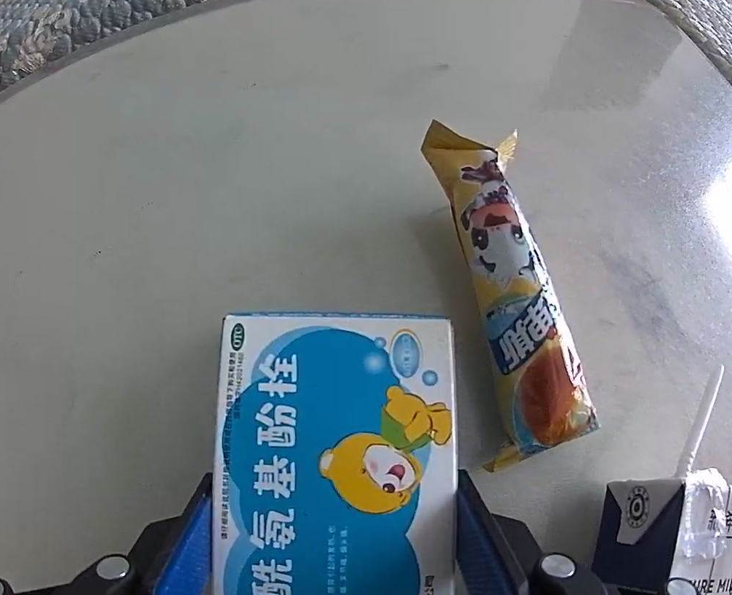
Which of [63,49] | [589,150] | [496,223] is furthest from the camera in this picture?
[63,49]

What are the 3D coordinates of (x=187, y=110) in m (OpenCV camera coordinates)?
(-0.076, -0.085, 0.174)

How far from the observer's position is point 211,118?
0.172 meters

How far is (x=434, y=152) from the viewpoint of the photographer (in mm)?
138

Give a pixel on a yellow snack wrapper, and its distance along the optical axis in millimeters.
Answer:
[515, 300], 117 millimeters

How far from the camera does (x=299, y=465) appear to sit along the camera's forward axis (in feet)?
0.326

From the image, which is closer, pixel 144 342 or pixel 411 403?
pixel 411 403

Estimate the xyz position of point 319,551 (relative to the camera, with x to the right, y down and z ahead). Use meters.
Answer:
(-0.010, 0.059, 0.091)

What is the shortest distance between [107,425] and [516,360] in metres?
0.126

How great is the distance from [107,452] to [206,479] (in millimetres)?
46

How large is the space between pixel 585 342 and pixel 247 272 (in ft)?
0.386

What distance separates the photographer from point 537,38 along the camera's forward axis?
0.214m

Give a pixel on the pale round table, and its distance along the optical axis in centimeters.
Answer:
(50, 241), 14.6 centimeters

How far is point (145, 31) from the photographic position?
204mm

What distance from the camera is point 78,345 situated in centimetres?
13.1

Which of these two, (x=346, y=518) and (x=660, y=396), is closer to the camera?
(x=346, y=518)

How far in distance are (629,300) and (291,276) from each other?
0.411 ft

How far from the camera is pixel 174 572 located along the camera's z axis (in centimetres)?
6.8

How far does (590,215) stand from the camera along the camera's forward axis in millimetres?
163
